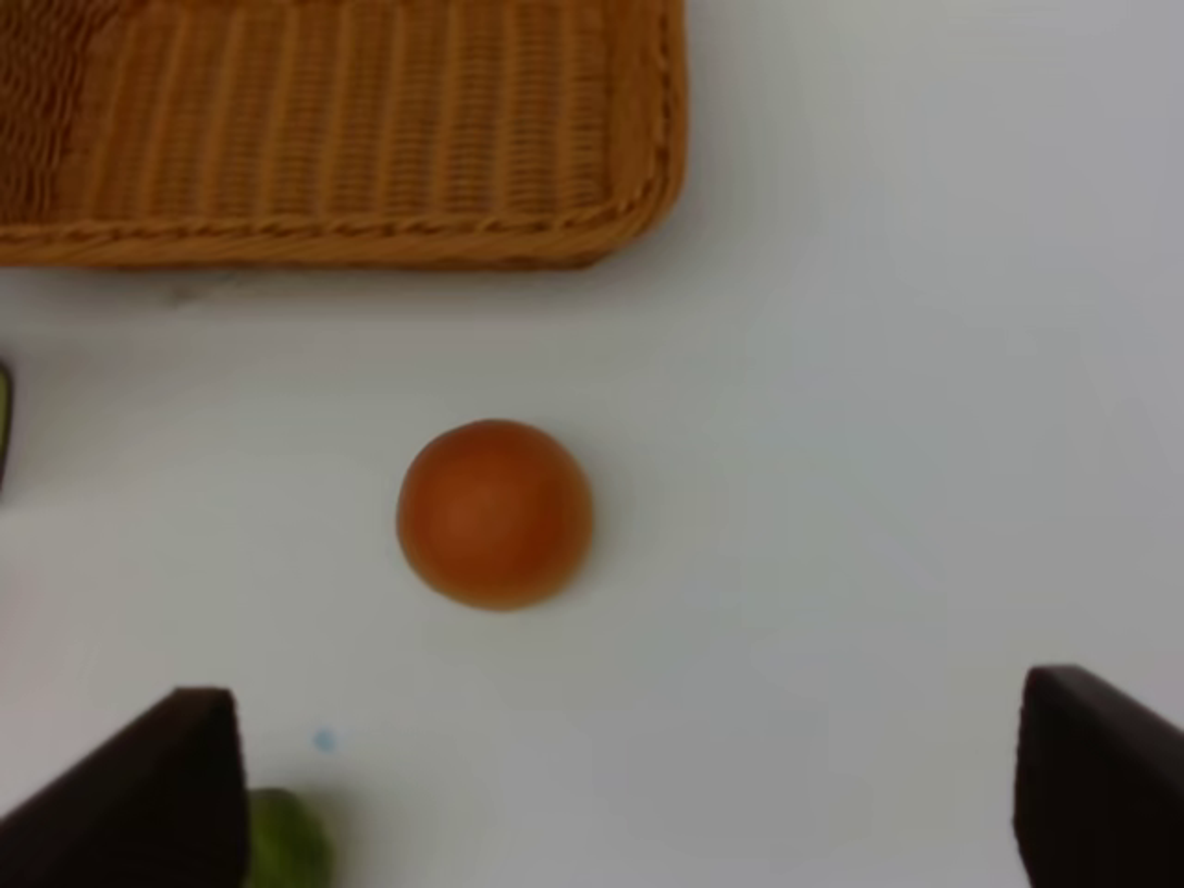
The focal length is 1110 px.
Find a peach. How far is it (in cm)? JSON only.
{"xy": [494, 515], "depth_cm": 35.7}
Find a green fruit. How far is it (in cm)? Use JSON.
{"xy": [287, 840], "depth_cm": 34.4}
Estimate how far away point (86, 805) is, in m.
0.09
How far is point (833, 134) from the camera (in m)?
0.46
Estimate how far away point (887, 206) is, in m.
0.44
